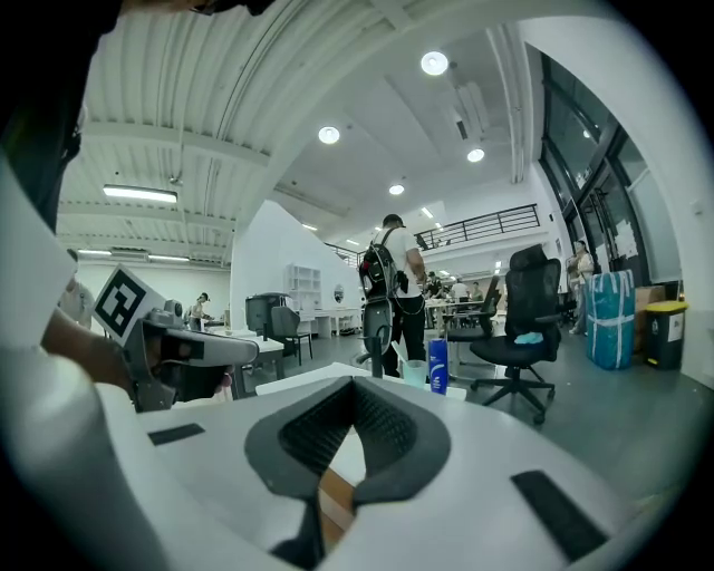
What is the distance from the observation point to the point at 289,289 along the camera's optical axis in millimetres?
3572

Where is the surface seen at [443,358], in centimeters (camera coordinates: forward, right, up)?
(41.6, 23.6, -18.6)

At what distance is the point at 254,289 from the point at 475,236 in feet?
20.196

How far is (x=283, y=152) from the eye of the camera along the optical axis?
1.267 m

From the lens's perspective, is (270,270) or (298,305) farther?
(298,305)

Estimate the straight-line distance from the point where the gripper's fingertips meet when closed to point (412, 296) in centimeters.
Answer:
112.9

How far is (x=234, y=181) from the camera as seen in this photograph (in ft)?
5.601

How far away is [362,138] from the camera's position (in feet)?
11.875

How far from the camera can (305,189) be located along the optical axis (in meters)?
5.439

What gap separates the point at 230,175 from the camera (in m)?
1.596

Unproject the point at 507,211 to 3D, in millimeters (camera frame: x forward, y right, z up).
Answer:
(3761, 4438, 2369)

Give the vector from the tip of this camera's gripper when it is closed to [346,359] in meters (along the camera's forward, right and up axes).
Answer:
(2.258, -0.156, -0.953)

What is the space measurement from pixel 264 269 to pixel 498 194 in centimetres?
669.2

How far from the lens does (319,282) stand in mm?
4284

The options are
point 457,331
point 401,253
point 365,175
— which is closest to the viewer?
point 401,253

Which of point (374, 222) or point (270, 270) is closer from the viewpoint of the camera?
point (270, 270)

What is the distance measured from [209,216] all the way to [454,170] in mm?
6666

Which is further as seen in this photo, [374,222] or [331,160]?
[374,222]

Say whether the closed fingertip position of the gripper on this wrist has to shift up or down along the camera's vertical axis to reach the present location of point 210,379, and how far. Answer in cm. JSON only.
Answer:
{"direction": "down", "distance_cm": 5.6}

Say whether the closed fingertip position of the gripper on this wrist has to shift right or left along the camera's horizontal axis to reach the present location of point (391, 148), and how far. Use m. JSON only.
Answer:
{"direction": "right", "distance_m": 0.964}

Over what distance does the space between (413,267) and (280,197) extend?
641.5 cm

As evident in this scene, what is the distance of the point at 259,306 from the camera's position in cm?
232.0

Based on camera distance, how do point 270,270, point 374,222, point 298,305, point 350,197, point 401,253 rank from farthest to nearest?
1. point 374,222
2. point 350,197
3. point 298,305
4. point 270,270
5. point 401,253

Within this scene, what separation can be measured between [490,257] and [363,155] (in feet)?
16.368

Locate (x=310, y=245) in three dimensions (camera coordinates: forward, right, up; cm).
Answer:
(419.6, -121.1, 116.5)

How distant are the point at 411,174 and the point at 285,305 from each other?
565.6 cm

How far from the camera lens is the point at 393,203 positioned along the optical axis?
6164 mm
